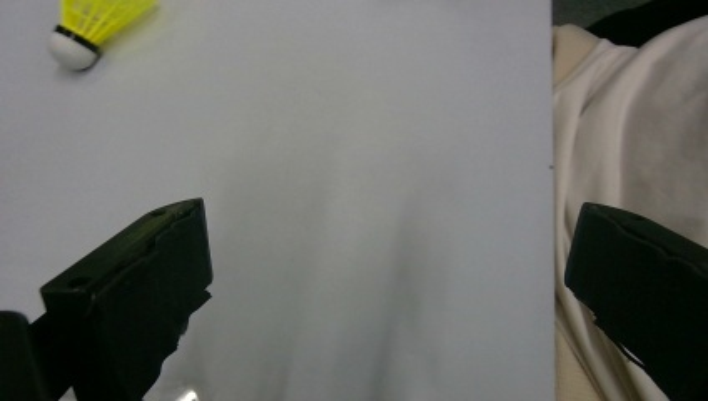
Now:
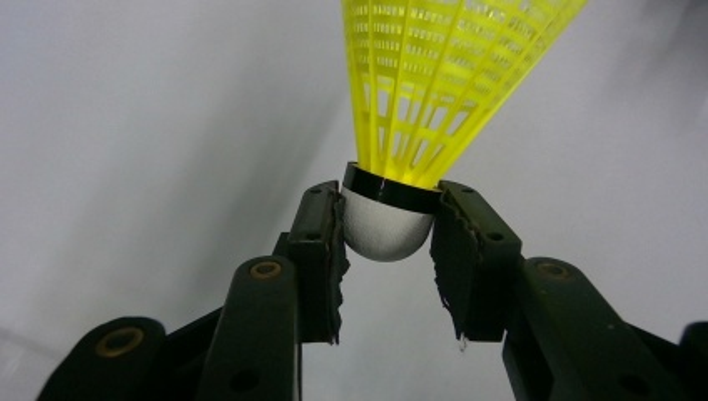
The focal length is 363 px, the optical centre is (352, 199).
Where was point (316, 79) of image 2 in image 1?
[135, 49]
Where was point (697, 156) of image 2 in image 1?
[478, 17]
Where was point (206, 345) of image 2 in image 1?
on the gripper
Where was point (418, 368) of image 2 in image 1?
[254, 253]
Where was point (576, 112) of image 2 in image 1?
[361, 15]
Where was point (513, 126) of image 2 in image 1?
[307, 37]
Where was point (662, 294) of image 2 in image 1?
[490, 128]
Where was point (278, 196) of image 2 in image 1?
[105, 137]
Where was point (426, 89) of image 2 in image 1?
moved
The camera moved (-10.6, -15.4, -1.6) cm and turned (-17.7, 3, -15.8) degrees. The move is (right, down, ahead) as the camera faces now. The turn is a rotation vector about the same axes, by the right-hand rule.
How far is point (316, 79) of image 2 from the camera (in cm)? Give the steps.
In image 1: (135, 49)
Lens distortion: small
With the camera's turn undone = (135, 49) rotated by (17.7, -3, 15.8) degrees = (132, -195)
Disparity in y = -195 - 79 = -274 px
Pixels from centre = -195 - 199 = -394 px
Depth = (focal length * move down - pixels from centre * move ahead) / disparity = (363 * (-15.4) - (-394) * (-1.6)) / (-274) = (-5590.2 - 630.4) / (-274) = -6220.6 / (-274) = 22.7 cm
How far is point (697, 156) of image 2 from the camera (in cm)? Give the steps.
In image 1: (478, 17)
Lens distortion: small
With the camera's turn undone = (478, 17) rotated by (17.7, -3, 15.8) degrees = (553, -94)
Disparity in y = -94 - 156 = -250 px
Pixels from centre = -94 - 199 = -293 px
Depth = (focal length * move down - pixels from centre * move ahead) / disparity = (363 * (-15.4) - (-293) * (-1.6)) / (-250) = (-5590.2 - 468.8) / (-250) = -6059 / (-250) = 24.2 cm
